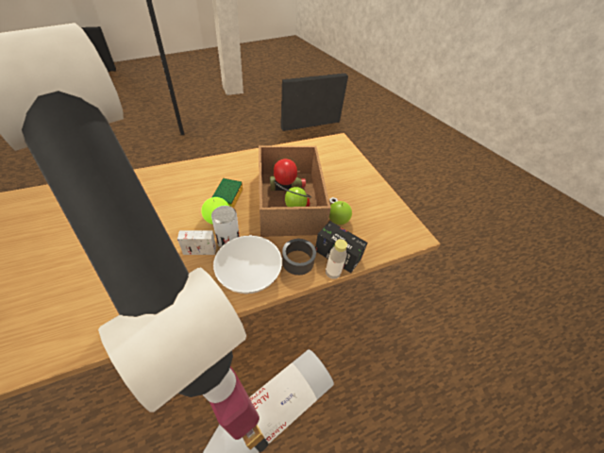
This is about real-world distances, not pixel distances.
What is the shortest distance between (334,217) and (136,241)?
683mm

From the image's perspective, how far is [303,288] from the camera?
813 millimetres

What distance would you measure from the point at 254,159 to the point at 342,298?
89.7 cm

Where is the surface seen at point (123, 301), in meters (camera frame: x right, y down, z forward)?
(-0.179, 0.075, 0.301)

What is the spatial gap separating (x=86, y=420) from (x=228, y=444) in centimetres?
112.2

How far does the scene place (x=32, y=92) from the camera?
0.290 m

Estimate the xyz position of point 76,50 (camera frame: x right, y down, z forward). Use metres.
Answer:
(-0.229, -0.179, 0.305)

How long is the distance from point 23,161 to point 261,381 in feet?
7.488

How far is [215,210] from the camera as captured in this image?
2.647 ft

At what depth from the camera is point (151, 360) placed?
28.0 centimetres

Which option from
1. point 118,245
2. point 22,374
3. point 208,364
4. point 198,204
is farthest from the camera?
point 198,204

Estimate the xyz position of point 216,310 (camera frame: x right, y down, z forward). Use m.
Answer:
(-0.089, 0.088, 0.315)

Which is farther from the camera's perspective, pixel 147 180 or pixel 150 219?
pixel 147 180

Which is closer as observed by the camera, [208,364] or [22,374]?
[208,364]

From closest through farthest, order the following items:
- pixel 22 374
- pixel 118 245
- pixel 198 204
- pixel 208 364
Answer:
pixel 118 245 < pixel 208 364 < pixel 22 374 < pixel 198 204

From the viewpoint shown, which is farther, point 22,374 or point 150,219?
point 22,374

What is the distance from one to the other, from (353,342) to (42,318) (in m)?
1.210

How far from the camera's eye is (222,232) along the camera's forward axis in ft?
2.670

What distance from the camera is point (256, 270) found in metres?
0.833

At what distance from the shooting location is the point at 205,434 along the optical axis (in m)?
1.192

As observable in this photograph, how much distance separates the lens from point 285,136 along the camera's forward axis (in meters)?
2.600

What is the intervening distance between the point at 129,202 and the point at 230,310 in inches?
6.11

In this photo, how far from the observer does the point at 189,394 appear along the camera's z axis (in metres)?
0.348
